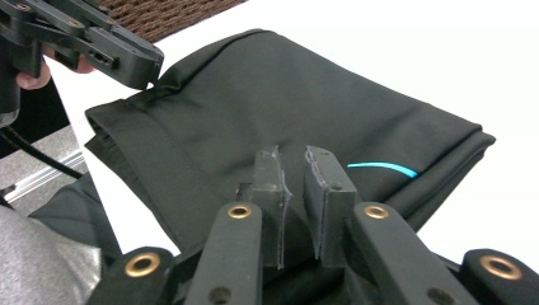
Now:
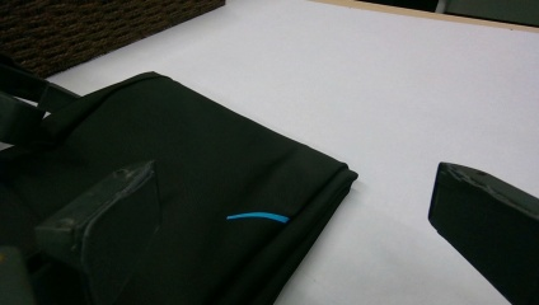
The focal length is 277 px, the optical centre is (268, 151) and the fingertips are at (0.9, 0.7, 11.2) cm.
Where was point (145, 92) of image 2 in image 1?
[255, 45]
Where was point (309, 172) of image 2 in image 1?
[437, 130]
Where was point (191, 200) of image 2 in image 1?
[307, 147]
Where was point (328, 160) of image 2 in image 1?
[459, 121]
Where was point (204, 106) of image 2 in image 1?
[313, 60]
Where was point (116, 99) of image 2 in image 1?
[231, 51]
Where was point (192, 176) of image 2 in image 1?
[306, 125]
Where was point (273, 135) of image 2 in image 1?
[391, 92]
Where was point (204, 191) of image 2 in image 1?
[319, 140]
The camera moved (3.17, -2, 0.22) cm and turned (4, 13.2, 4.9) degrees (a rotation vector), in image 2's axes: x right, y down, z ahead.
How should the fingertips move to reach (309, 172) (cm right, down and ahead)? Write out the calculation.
In image 1: (437, 130)
Lens distortion: small
With the camera's turn undone = (437, 130) rotated by (-4, -13.2, -4.9) degrees = (357, 140)
Parallax in x = 357 - 309 = 48 px
Pixels from centre = 357 - 268 = 89 px
Depth = (focal length * move right - pixels from centre * move ahead) / parallax = (277 * 3.17 - 89 * 0.22) / 48 = (878.09 - 19.58) / 48 = 858.51 / 48 = 17.9 cm
Right of the camera = (x - centre x) * depth / focal length = (309 - 268) * 17.9 / 277 = 2.6 cm
Down from the camera = (y - centre y) * depth / focal length = (172 - 151) * 17.9 / 277 = 1.4 cm
Offset = (right, down, depth) - fingertips = (2.6, 1.4, 17.9) - (0.9, 0.7, 11.2) = (1.7, 0.7, 6.7) cm
Between the fingers? no
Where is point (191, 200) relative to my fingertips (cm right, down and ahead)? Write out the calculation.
In image 1: (307, 147)
Lens distortion: small
With the camera's turn undone = (307, 147) rotated by (-4, -13.2, -4.9) degrees = (243, 166)
Parallax in x = 243 - 191 = 52 px
Pixels from centre = 243 - 268 = -25 px
Depth = (focal length * move right - pixels from centre * move ahead) / parallax = (277 * 3.17 - (-25) * 0.22) / 52 = (878.09 - (-5.5)) / 52 = 883.59 / 52 = 17.0 cm
Right of the camera = (x - centre x) * depth / focal length = (191 - 268) * 17.0 / 277 = -4.7 cm
Down from the camera = (y - centre y) * depth / focal length = (200 - 151) * 17.0 / 277 = 3.0 cm
Offset = (right, down, depth) - fingertips = (-4.7, 3.0, 17.0) - (0.9, 0.7, 11.2) = (-5.6, 2.3, 5.8) cm
Between the fingers? no
